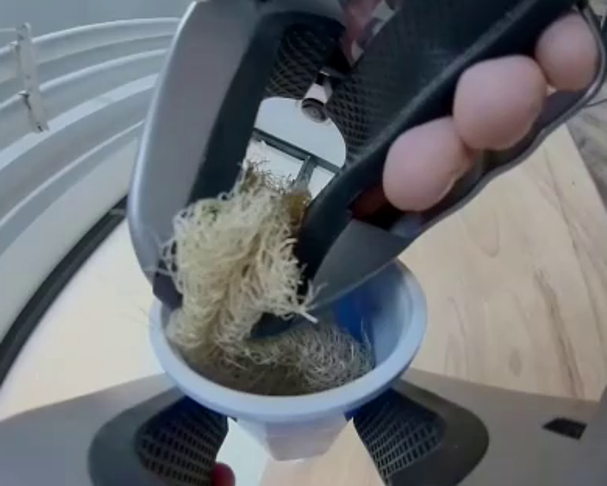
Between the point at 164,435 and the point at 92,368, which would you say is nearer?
the point at 164,435

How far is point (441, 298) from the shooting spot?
10.72 inches

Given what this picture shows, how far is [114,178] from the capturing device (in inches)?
37.50

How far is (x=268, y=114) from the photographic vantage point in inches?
75.58

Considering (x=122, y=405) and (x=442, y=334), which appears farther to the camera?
(x=442, y=334)

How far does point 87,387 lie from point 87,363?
0.091 meters

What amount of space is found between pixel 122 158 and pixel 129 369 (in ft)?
3.231

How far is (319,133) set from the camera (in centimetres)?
194.2

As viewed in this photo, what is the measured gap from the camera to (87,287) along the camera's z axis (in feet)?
2.605

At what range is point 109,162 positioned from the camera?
874mm

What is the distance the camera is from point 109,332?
73.8 cm

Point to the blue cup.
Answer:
(391, 316)

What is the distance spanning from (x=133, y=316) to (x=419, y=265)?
1.044m

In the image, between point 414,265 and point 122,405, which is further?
point 414,265

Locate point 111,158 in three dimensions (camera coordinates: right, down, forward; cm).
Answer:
(-89.2, -40.7, 87.0)

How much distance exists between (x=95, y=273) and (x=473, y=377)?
129.5 cm

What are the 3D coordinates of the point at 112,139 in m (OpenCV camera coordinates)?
(-0.971, -0.545, 0.941)

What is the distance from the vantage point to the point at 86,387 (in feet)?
1.903
